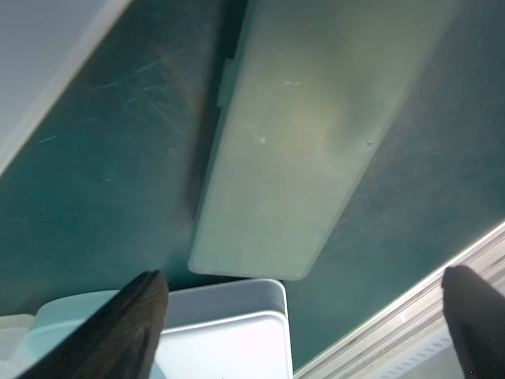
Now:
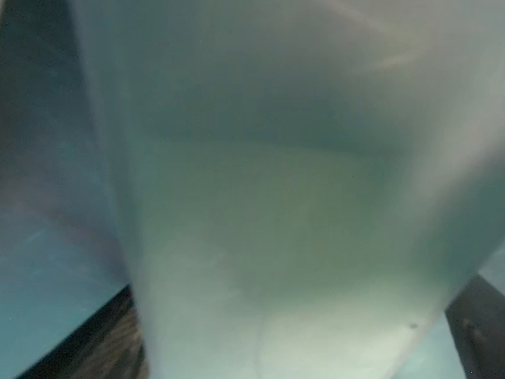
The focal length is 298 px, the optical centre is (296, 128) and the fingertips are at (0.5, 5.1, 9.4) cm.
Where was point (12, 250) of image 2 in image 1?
[126, 79]
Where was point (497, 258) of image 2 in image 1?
[422, 151]
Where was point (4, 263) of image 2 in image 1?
[116, 89]
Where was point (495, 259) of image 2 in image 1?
[421, 151]
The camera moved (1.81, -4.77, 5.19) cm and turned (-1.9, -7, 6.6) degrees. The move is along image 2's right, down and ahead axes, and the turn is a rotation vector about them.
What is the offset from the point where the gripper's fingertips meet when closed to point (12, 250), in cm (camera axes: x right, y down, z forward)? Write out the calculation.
In image 1: (126, 79)
Lens distortion: small, but non-square pixels can throw off triangulation
Depth by eye: about 8.0 cm
Right of the camera: about -7.7 cm
Down from the camera: about 3.1 cm
From the fingertips = (right, down, depth) - fingertips = (-7.7, 3.1, 8.0) - (0.5, 5.1, 9.4) = (-8.2, -2.0, -1.4) cm
If I closed now, would that point be between the fingertips? no
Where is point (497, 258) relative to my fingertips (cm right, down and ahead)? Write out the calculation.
In image 1: (422, 151)
Lens distortion: small
With the camera's turn undone = (422, 151) rotated by (1.9, 7, -6.6) degrees = (469, 125)
Parallax in y = 125 - 258 = -133 px
Pixels from centre = 125 - 128 = -3 px
Depth = (focal length * move down - pixels from centre * move ahead) / parallax = (298 * (-4.77) - (-3) * 5.19) / (-133) = (-1421.46 - (-15.57)) / (-133) = -1405.89 / (-133) = 10.6 cm
Right of the camera: about 7.2 cm
Down from the camera: about 4.3 cm
From the fingertips = (right, down, depth) - fingertips = (7.2, 4.3, 10.6) - (0.5, 5.1, 9.4) = (6.7, -0.8, 1.2) cm
If I closed now, would that point be between the fingertips? no
